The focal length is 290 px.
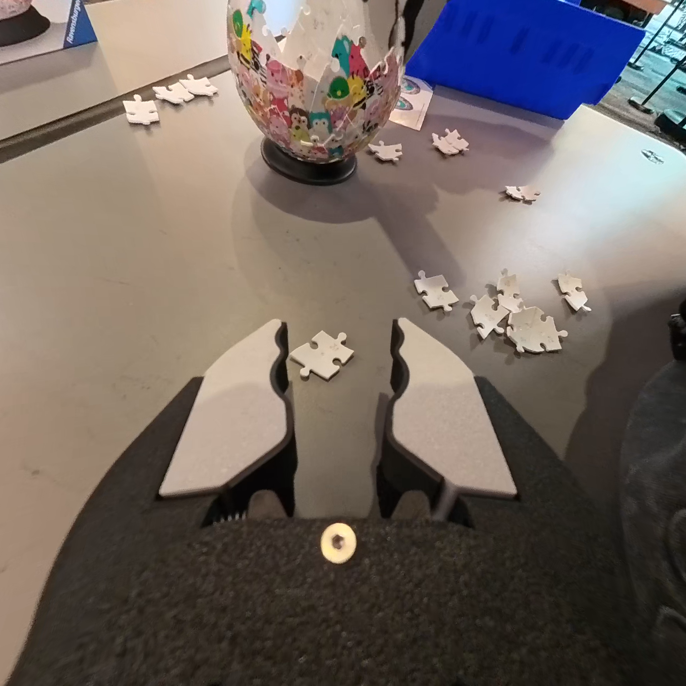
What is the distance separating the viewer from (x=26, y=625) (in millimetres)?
108

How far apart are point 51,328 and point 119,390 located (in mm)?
55

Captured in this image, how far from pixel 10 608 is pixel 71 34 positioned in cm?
45.3

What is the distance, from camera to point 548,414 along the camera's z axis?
0.635ft

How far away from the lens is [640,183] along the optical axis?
386mm

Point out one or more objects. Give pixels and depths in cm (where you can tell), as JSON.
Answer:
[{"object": "grey table", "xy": [111, 278], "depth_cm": 17.9}, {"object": "blue bin", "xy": [520, 55], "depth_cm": 37.3}, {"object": "black ring stand", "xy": [308, 165]}]

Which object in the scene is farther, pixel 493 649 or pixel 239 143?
pixel 239 143

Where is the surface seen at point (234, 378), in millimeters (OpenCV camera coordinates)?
(-34, 11, 90)

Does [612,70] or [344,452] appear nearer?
[344,452]

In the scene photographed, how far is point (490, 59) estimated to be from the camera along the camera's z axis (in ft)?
1.244

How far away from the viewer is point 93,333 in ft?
0.531

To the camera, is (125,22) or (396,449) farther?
(125,22)

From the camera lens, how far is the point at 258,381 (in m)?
0.089

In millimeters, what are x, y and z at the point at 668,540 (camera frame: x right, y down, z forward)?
(191, 116, 169)

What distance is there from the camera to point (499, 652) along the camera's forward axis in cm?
3.8

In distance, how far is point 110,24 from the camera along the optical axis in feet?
1.034

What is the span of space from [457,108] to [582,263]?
272 millimetres

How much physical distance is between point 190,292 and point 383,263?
0.141m
